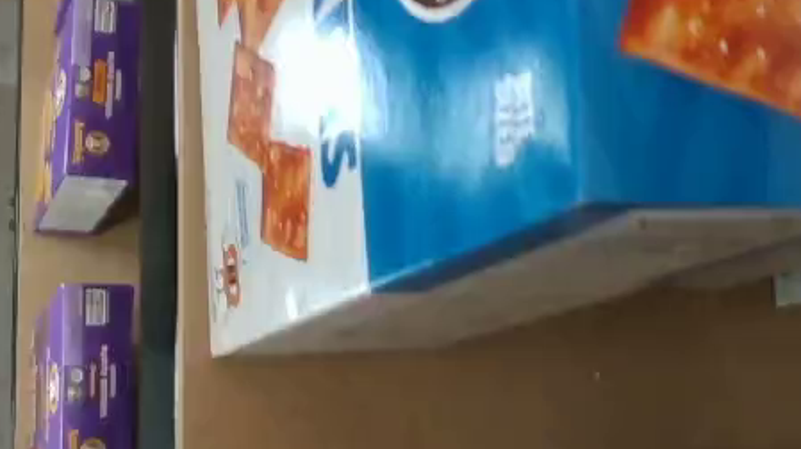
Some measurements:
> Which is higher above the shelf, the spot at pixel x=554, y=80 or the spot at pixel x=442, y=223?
spot at pixel x=554, y=80
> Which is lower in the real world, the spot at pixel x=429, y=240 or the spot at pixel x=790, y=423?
spot at pixel x=790, y=423
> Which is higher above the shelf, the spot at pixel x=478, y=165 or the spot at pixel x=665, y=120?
spot at pixel x=665, y=120
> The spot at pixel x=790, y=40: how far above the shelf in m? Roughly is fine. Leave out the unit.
0.22
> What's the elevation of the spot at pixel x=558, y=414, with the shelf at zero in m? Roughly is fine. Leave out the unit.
0.00
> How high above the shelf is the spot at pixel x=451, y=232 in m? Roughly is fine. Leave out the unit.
0.17
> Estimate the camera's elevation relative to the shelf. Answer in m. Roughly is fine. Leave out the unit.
0.33
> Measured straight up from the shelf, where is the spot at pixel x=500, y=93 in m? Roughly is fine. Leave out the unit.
0.19
